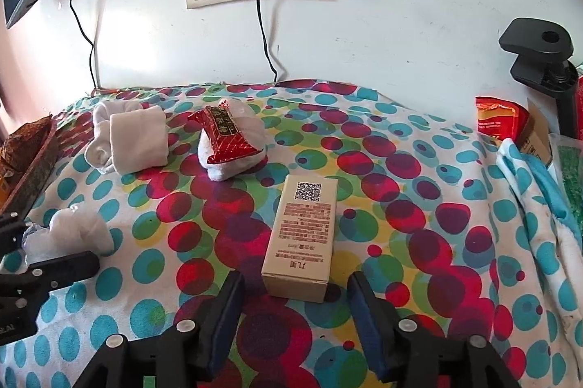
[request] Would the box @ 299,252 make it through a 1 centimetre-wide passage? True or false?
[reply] False
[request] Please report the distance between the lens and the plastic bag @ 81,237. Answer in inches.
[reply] ~4.6 inches
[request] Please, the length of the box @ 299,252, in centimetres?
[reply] ~6.5 centimetres
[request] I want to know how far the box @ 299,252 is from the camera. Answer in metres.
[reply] ~0.109 metres
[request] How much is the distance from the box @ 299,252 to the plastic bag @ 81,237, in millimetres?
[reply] ~138 millimetres
